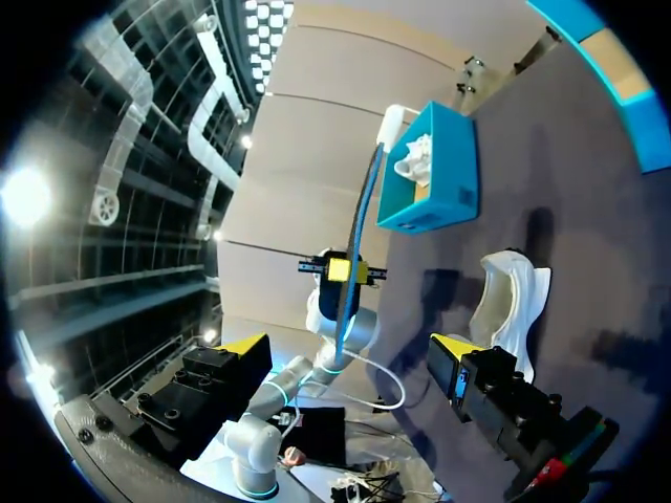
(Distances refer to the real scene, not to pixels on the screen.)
The Euclidean distance from pixel (390, 169) to pixel (471, 206) measures 16.8 in.
From the viewpoint of this photo, pixel (273, 200) is 68.5 in away.
Checking pixel (511, 221) against pixel (204, 214), the one with less depth is pixel (511, 221).
Weighing pixel (384, 361) against pixel (471, 206) for camera distance, the nearer is pixel (471, 206).
Pixel (390, 169) appears at a camera distance of 31.1 in.
